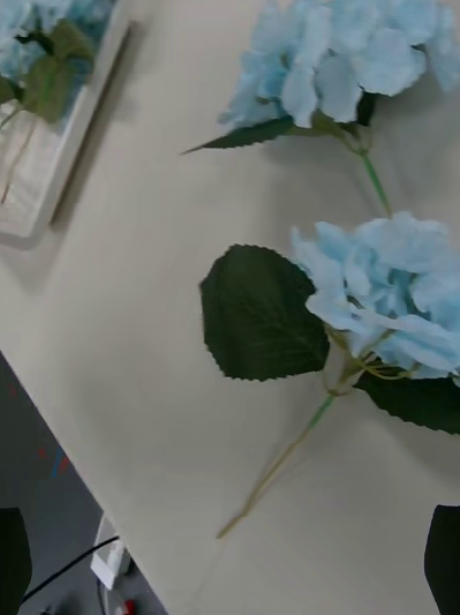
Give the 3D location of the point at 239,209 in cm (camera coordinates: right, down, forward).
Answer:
(0.8, -8.9, 41.2)

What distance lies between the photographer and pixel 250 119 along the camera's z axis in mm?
322

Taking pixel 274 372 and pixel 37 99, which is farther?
pixel 37 99

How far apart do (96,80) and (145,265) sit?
25.7 centimetres

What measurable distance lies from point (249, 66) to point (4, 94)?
0.480 m

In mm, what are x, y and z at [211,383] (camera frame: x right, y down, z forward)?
(-16, 67, 405)

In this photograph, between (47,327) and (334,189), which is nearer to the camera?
(334,189)

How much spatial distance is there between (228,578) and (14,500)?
2064mm

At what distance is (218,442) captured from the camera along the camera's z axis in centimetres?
39.1

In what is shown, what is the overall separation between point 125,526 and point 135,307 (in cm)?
22.2

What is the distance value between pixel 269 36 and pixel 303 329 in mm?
192

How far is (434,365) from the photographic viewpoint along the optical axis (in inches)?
8.52

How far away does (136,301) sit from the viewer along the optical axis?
19.21 inches

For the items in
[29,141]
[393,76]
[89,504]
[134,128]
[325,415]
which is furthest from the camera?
[89,504]

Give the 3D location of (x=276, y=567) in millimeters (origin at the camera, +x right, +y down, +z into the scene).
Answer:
(34, 193, 341)

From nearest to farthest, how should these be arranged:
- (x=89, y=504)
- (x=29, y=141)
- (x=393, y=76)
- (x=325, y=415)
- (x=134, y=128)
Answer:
(x=393, y=76), (x=325, y=415), (x=134, y=128), (x=29, y=141), (x=89, y=504)

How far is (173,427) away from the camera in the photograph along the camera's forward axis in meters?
0.428

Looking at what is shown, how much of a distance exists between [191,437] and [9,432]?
209.1cm

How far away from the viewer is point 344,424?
1.055 ft

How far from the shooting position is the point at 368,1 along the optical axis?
0.827 feet

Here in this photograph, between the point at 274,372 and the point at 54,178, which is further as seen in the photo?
the point at 54,178

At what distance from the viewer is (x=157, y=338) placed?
0.459 meters

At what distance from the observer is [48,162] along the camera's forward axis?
64.8 cm
